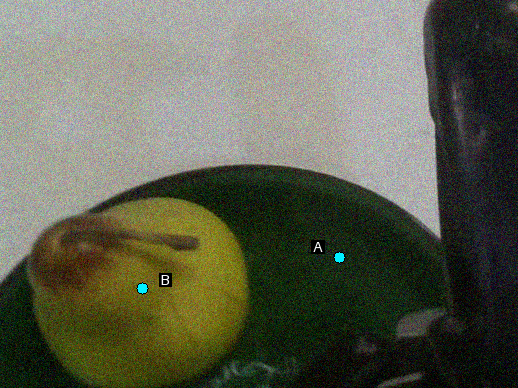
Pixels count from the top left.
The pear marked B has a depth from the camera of 27.8 cm.
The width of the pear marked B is 7.8 cm.
